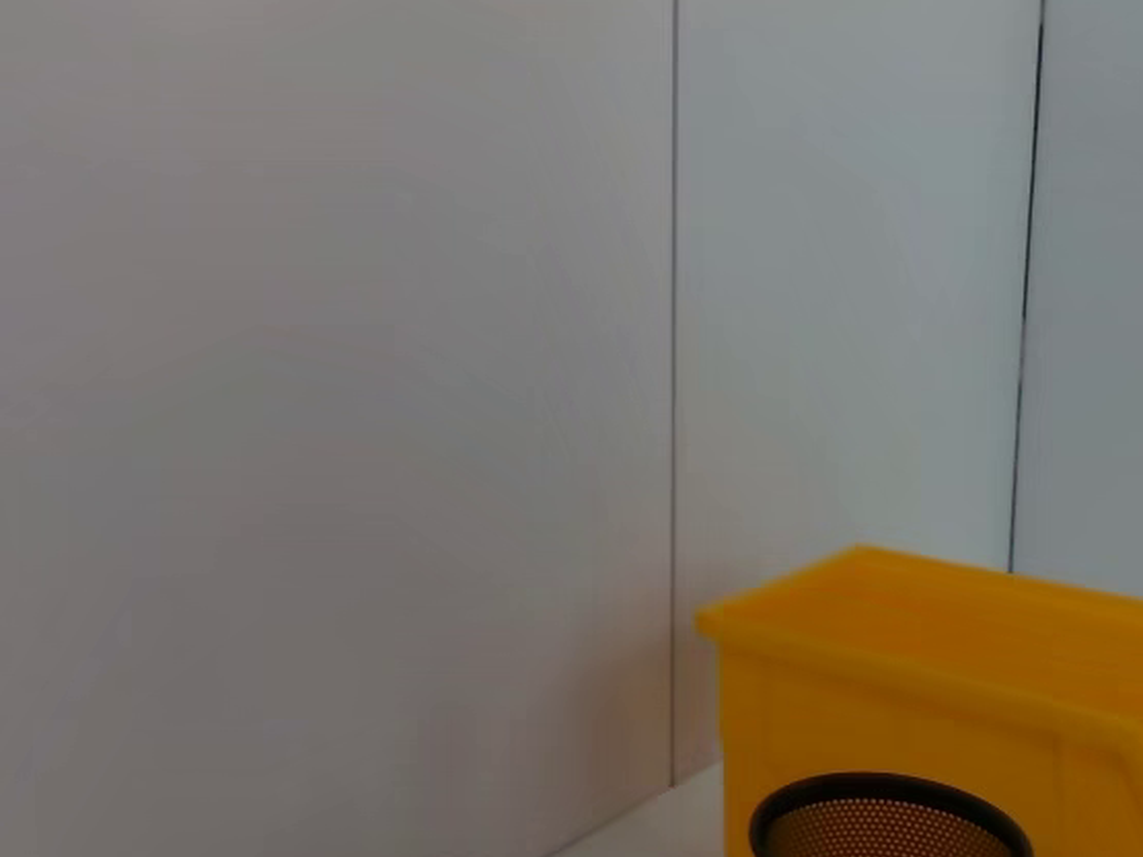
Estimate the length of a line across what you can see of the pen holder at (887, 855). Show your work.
Real span ≈ 8.1 cm
Opposite edges: (751, 844), (1030, 844)
Apparent span = 1030 - 751 = 279 px
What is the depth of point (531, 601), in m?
0.535
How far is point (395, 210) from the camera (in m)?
0.454
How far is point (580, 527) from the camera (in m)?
0.553
